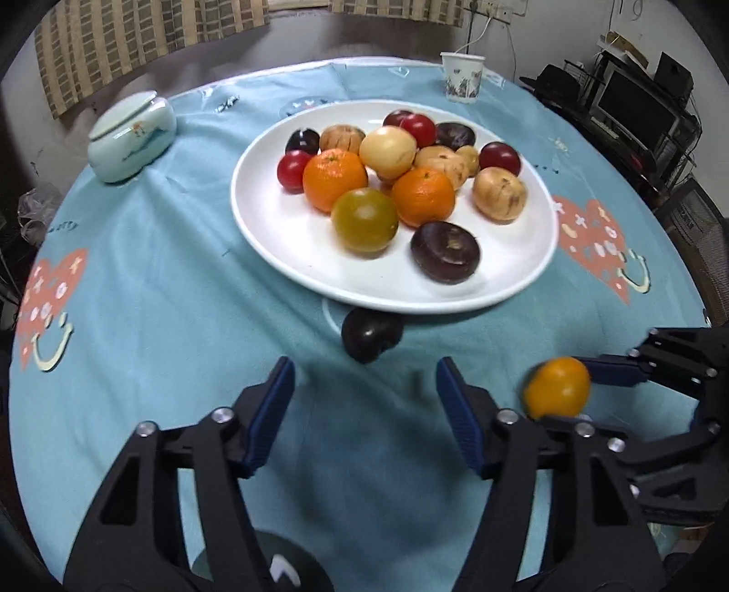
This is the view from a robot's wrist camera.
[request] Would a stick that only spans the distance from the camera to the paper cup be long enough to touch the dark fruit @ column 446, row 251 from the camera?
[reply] yes
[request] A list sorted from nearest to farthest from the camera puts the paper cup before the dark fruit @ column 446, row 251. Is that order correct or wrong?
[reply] wrong
